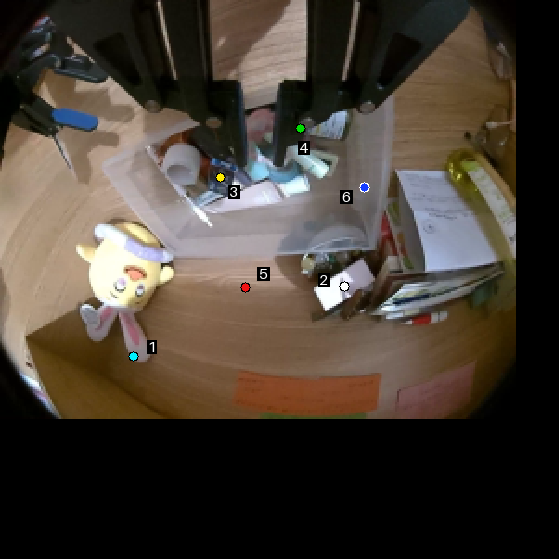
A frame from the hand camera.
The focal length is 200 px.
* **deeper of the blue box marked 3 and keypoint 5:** keypoint 5
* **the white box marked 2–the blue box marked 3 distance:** 19.1 cm
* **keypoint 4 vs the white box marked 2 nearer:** keypoint 4
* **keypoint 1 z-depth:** 24.3 cm
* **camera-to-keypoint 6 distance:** 17.9 cm
